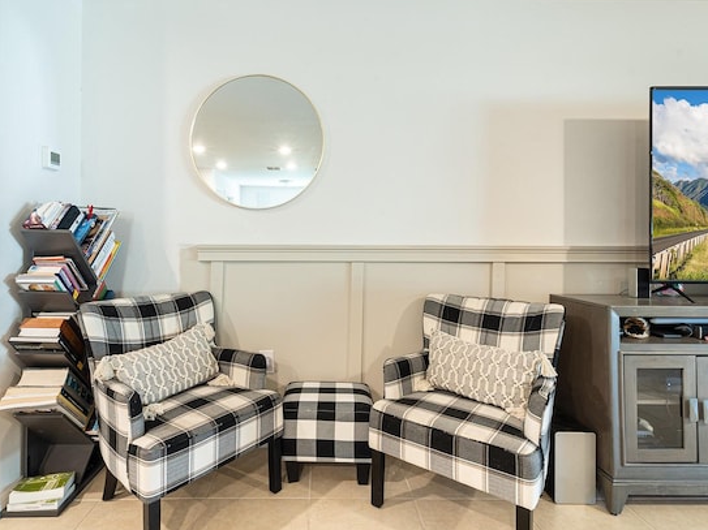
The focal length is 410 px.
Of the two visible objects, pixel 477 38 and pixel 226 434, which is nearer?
pixel 226 434

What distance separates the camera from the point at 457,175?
2.38 m

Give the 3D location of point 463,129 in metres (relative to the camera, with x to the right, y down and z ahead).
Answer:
(0.61, -0.76, 2.38)

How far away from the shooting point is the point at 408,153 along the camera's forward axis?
237cm

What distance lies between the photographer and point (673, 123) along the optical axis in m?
2.14

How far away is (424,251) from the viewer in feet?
7.66

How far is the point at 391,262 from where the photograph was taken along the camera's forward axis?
235 cm

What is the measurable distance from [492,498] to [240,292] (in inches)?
63.8

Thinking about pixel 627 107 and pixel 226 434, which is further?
pixel 627 107

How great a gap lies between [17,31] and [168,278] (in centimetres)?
130

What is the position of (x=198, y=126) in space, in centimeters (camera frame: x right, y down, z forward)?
(-86, -77, 227)

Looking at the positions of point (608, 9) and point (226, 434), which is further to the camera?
point (608, 9)

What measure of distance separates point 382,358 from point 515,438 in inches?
38.0

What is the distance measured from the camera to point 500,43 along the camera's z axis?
238 cm

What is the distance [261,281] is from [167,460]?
1.11m

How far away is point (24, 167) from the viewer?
5.89 feet

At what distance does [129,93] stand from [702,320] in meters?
3.11

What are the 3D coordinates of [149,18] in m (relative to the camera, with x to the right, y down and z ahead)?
(-1.14, -1.37, 2.26)

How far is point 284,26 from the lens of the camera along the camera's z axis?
91.1 inches

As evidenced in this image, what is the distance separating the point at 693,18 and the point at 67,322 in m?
3.63

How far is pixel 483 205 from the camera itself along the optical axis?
2.39 metres
